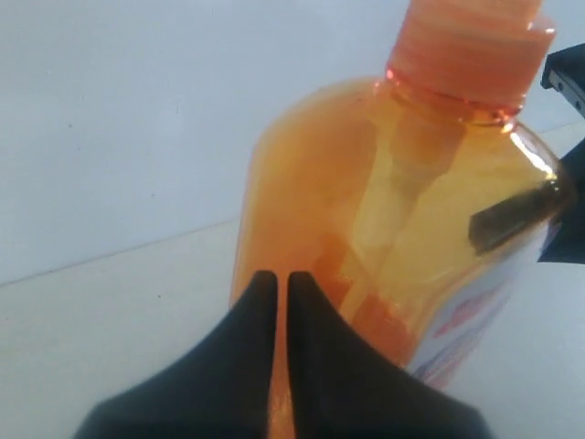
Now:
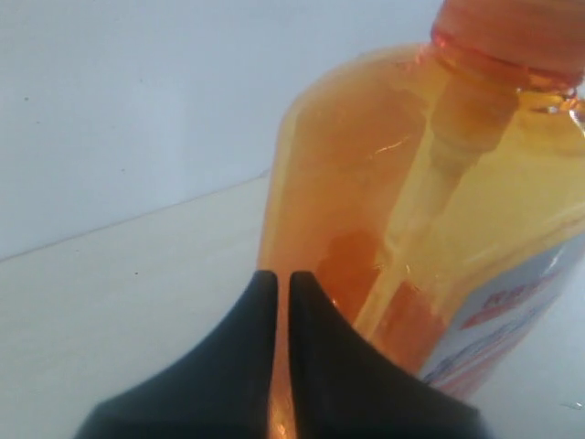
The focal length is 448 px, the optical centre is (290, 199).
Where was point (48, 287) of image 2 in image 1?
[62, 306]
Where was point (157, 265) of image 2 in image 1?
[169, 288]
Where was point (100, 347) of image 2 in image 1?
[110, 369]
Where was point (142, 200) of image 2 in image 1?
[157, 223]
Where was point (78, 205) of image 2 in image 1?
[95, 225]
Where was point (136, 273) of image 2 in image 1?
[148, 295]
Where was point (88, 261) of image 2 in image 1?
[101, 281]
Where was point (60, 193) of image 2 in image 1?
[80, 213]
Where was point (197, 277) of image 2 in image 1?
[208, 301]
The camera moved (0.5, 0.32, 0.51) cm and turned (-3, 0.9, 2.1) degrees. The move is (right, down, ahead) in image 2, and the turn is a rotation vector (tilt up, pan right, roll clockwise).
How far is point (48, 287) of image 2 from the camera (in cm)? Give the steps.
In image 1: (62, 306)
Lens distortion: small
With the camera's turn undone = (62, 306) rotated by (3, -0.9, -2.1) degrees = (59, 291)
Parallax in x = 59 − 48 = 11 px
Pixels from centre = 59 − 290 = -231 px
Depth = (focal length × move right − pixels from centre × move ahead) ÷ parallax = (448 × 0.5 − (-231) × 0.51) ÷ 11 = (224 − (-117.81)) ÷ 11 = 341.81 ÷ 11 = 31.1 cm
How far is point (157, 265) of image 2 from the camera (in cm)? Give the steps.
In image 1: (169, 288)
Lens distortion: small
With the camera's turn undone = (169, 288) rotated by (3, -0.9, -2.1) degrees = (165, 269)
Parallax in x = 165 − 157 = 8 px, too small to triangulate
Depth by eye ≈ 33.5 cm
